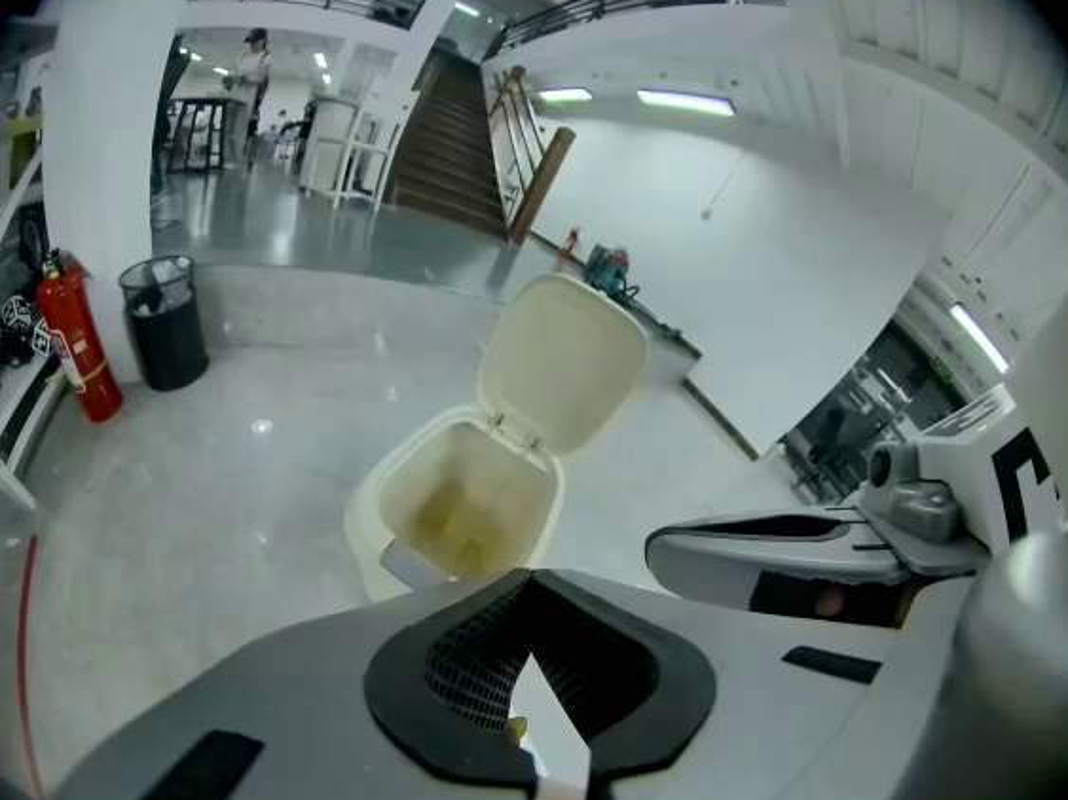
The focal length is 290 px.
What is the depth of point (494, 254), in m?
1.838
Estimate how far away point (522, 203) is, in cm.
245.6
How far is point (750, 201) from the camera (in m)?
1.880
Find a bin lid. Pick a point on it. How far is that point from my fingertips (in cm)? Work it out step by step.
Where the fingertips would meet: at (543, 561), depth ~ 11.0 cm
Bin lid: at (564, 359), depth ~ 35.3 cm
Ahead = object depth - fingertip depth = 35.3 - 11.0 = 24.3 cm
Right of the fingertips ~ 4.3 cm
Down from the fingertips ~ -14.3 cm
Distance = sqrt(ahead**2 + right**2 + down**2) = sqrt(24.3**2 + 4.3**2 + (-14.3)**2) = 28.5 cm
